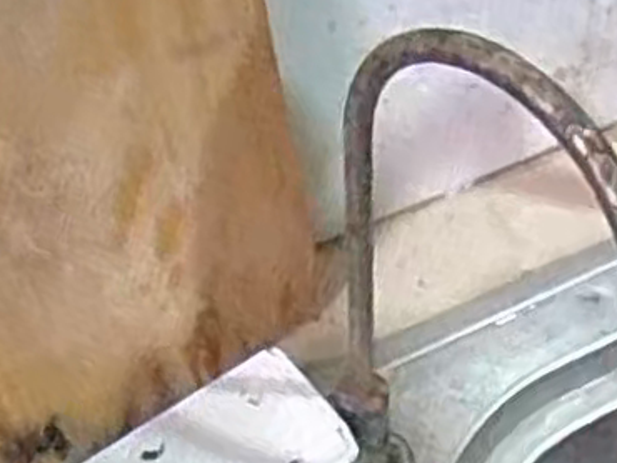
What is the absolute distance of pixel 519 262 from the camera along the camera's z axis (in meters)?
0.583

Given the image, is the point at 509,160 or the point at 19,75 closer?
the point at 19,75

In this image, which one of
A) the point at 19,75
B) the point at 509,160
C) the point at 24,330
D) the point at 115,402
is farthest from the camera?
the point at 509,160

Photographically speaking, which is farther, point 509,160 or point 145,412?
point 509,160

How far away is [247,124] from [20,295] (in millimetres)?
121

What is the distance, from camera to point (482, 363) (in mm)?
527

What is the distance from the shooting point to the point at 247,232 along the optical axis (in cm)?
51.3

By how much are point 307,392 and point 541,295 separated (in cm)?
14.6

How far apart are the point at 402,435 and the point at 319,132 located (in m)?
0.146

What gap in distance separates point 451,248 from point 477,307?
4.7 cm

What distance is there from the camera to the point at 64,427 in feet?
1.623

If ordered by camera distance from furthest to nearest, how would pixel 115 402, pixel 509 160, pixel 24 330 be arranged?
pixel 509 160 → pixel 115 402 → pixel 24 330

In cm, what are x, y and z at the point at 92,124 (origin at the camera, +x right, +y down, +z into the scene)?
(-8.3, -4.1, 43.3)

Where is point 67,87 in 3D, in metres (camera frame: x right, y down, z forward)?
(-0.089, -0.053, 0.420)

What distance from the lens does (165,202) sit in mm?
473

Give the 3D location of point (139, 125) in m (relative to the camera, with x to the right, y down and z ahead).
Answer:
(-0.067, -0.042, 0.447)

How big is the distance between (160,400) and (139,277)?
70mm

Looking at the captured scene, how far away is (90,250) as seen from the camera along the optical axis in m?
0.461

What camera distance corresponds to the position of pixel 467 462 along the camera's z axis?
1.629 feet

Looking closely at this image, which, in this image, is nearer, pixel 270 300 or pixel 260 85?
pixel 260 85

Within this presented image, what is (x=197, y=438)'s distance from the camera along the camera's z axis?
46.7 cm

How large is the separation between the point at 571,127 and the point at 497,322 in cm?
28.2

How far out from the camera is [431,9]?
0.539 meters
